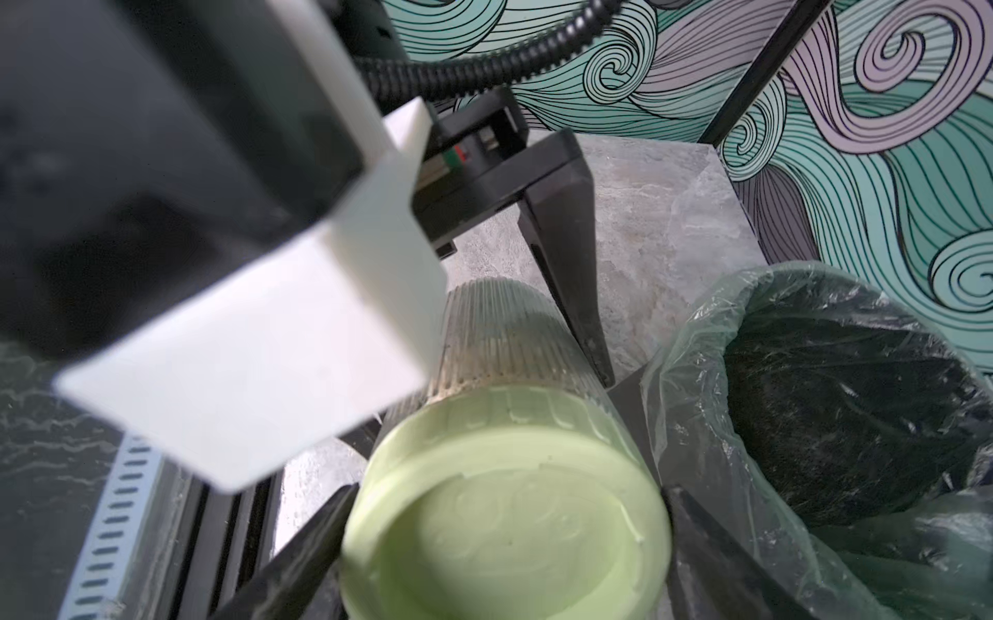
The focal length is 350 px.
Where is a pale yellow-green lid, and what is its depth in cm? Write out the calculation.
Position in the image: (508, 520)
Opposite edges: (356, 502), (662, 502)
Apparent size = 662 − 356 = 306 px
Real size ≈ 6.8 cm
Distance from the camera = focal length × real size / apparent size = 350 × 6.8 / 306 = 7.8 cm
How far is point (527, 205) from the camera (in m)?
0.101
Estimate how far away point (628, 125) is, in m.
0.714
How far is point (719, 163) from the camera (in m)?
0.692
